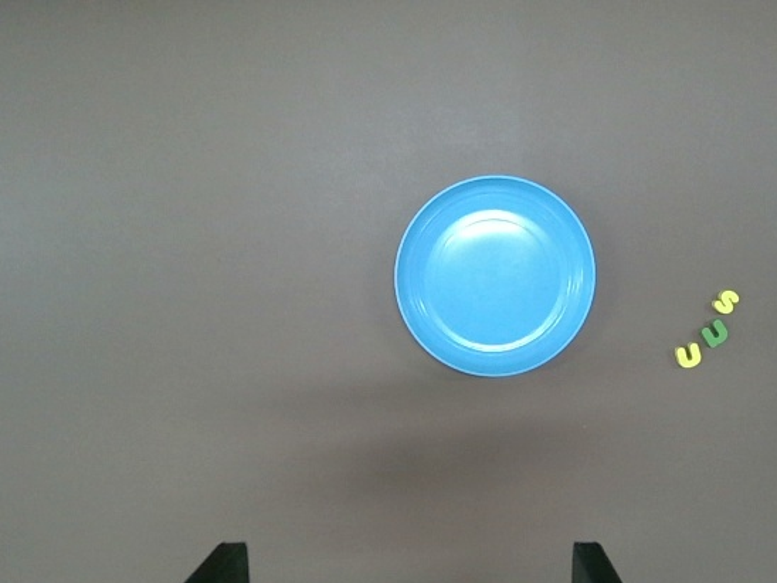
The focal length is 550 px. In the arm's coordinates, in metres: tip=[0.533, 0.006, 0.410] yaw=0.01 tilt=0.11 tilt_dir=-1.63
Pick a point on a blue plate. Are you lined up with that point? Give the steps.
Blue plate: pixel (495, 277)
Spot straight below the gripper: (439, 329)
Gap right in the image ≈ 0.059 m
Gap up in the image ≈ 0.050 m
Image right, in the arm's axes = (cos(yaw), sin(yaw)) = (cos(0.01), sin(0.01)) = (1.000, 0.010)
Image up, in the arm's axes = (-sin(yaw), cos(yaw)) = (-0.010, 1.000)
Move = gap right × image right + gap up × image up = 0.059 × (1.000, 0.010) + 0.050 × (-0.010, 1.000) = (0.058, 0.051) m
New position = tip + move = (0.533, 0.006) + (0.058, 0.051) = (0.591, 0.057) m
Distance to move = √(0.058² + 0.051²) = 0.077 m
Lined up (within 0.02 m)? 0.077 ≥ 0.02, so no
